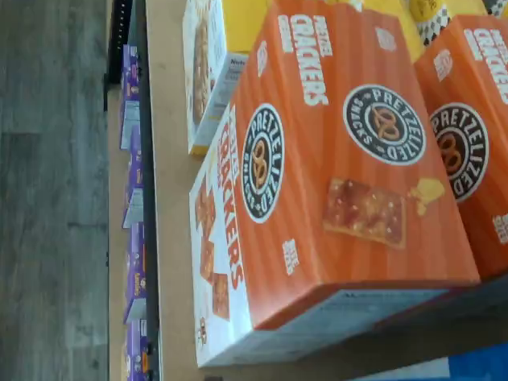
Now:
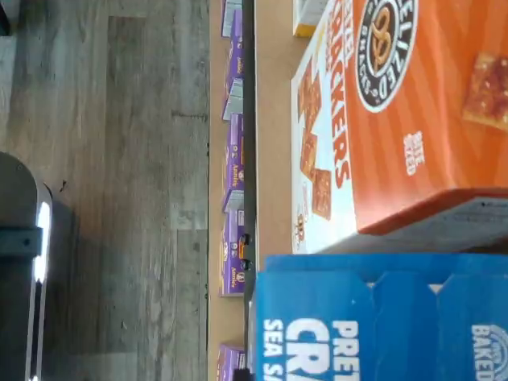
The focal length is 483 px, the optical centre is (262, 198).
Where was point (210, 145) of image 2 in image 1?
[110, 254]
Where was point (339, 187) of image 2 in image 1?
[235, 288]
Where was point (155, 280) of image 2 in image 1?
out of view
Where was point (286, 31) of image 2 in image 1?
[182, 151]
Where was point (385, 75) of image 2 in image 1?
[264, 193]
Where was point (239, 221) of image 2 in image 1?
[142, 331]
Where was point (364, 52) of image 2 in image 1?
[247, 174]
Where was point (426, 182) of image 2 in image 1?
[301, 280]
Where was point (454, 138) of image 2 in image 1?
[318, 243]
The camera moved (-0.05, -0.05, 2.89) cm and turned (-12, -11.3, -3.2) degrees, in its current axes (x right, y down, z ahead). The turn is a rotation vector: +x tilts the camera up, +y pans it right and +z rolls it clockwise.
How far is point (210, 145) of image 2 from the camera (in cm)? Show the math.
Same point in image 1: (110, 254)
Lens distortion: small
Without the rotation = (110, 254) rotated by (12, 11.3, 3.2) degrees = (210, 146)
Shift in y = 146 - 145 = 1 px, too small to triangulate
Depth ≈ 104.4 cm
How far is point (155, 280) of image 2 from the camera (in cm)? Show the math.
Same point in image 1: out of view, so can't triangulate
Depth ≈ 101.7 cm
